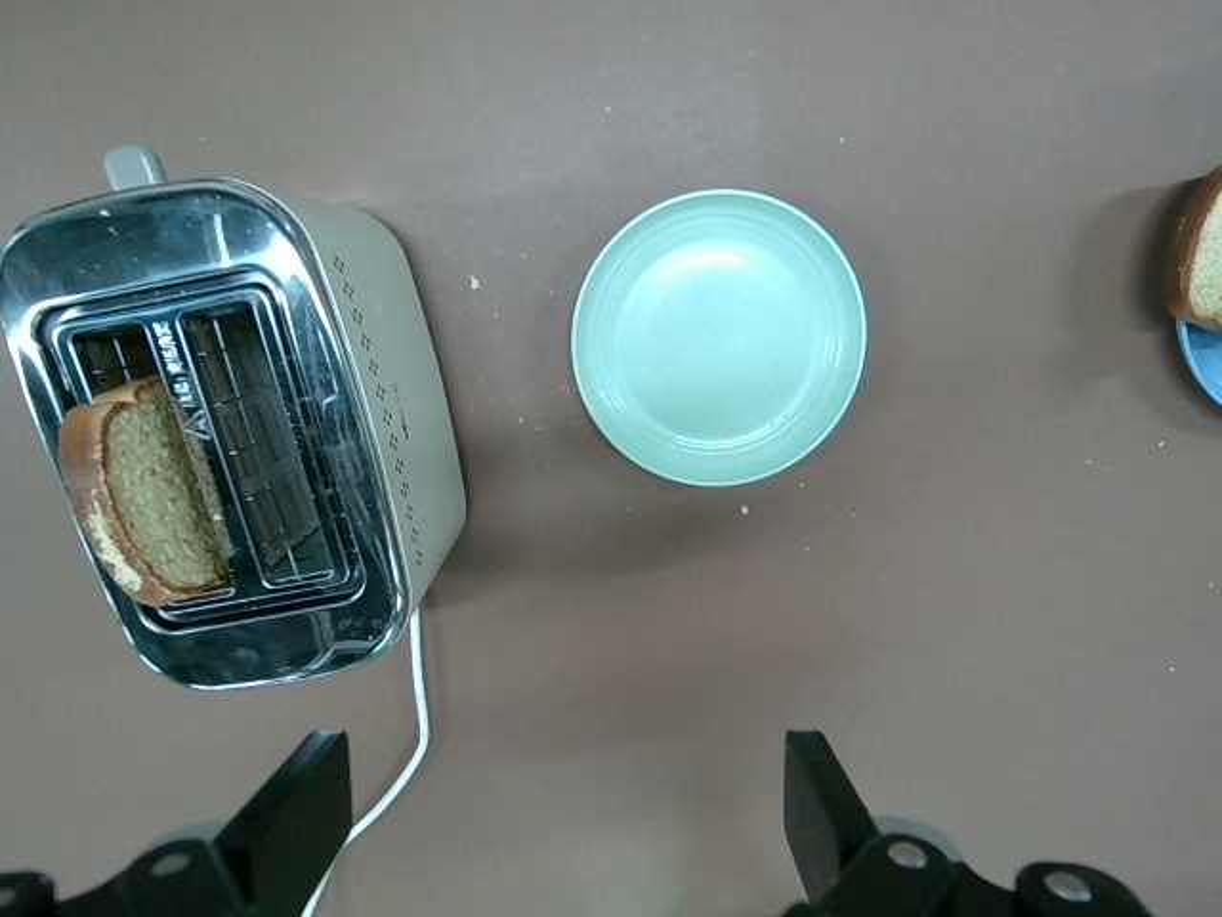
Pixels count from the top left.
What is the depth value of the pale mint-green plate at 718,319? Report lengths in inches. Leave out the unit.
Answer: 20.2
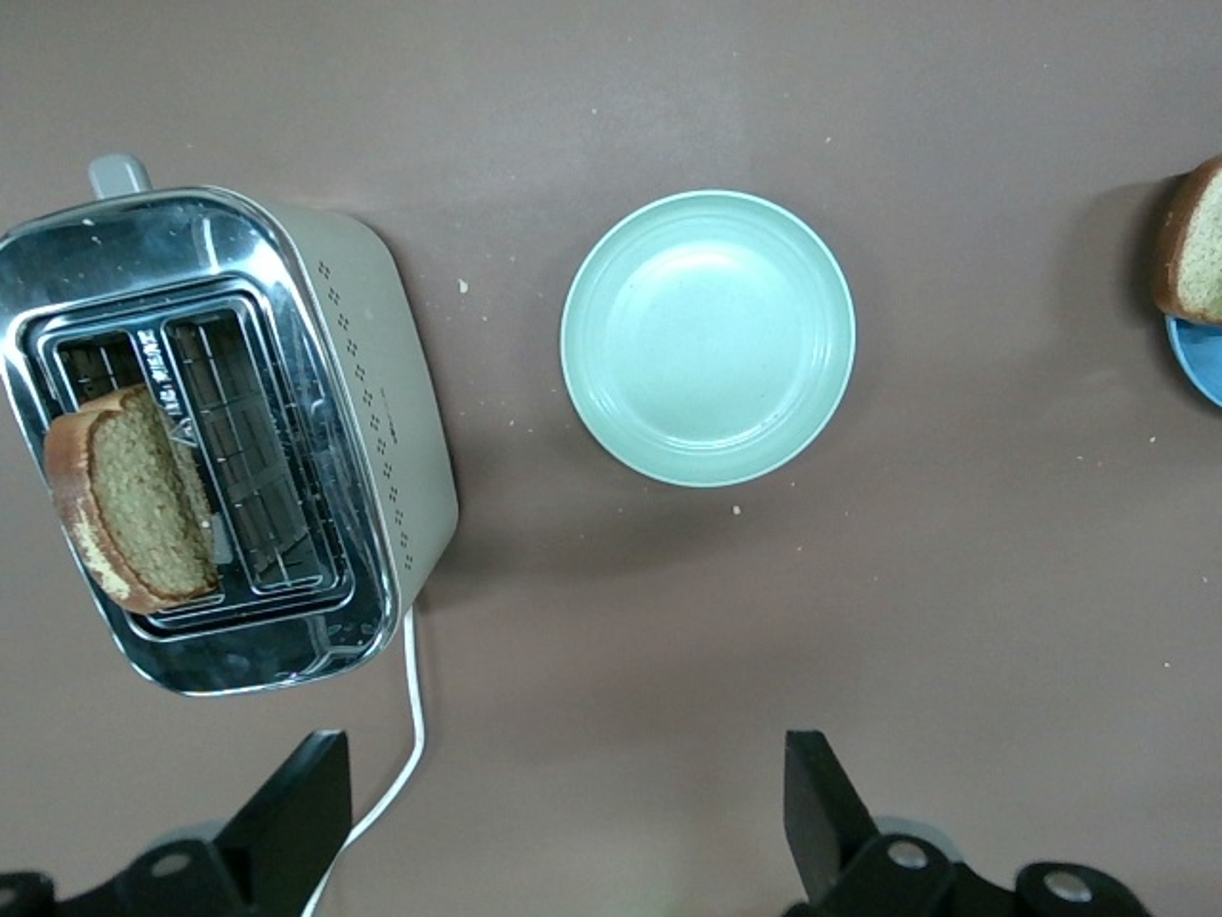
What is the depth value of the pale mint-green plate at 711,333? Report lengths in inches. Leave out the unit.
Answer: 20.3
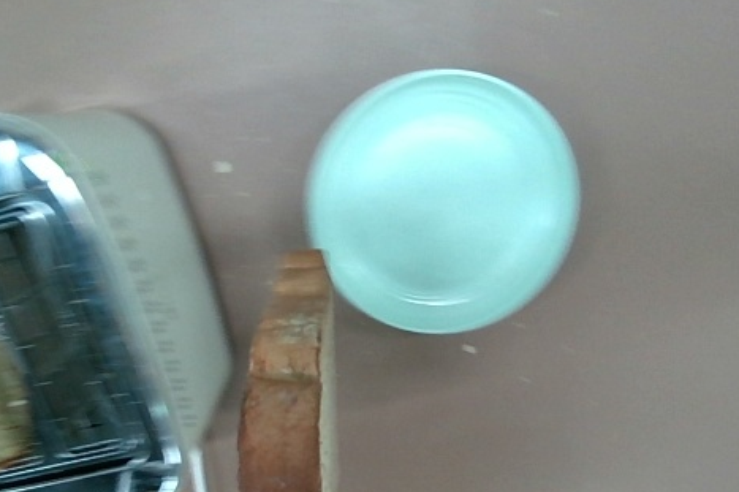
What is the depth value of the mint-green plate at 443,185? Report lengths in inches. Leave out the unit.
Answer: 18.7
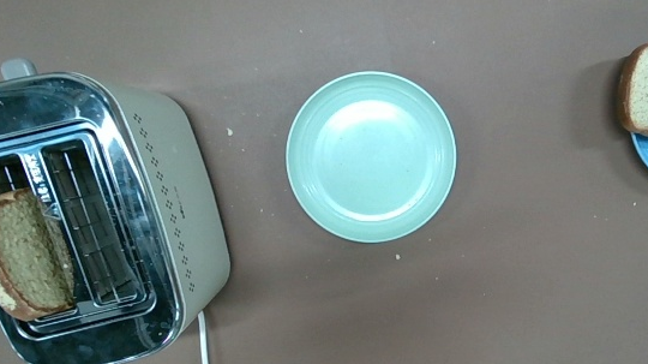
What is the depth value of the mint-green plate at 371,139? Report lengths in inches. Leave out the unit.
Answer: 22.0
